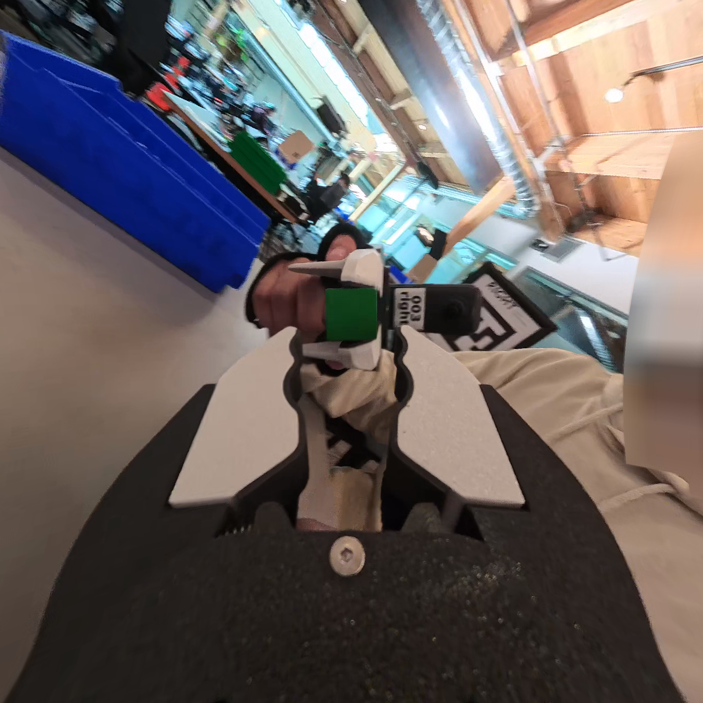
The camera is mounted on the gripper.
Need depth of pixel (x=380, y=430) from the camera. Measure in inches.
approx. 20.3 in
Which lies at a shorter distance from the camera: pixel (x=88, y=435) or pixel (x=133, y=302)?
pixel (x=88, y=435)
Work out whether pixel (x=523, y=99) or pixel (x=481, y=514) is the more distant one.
pixel (x=523, y=99)
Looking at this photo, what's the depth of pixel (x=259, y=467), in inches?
approx. 2.6 in
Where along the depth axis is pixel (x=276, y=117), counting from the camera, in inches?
approx. 191.4 in
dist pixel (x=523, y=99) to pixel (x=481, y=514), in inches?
approx. 194.8 in
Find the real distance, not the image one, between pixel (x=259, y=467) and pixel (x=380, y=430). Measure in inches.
approx. 18.4 in
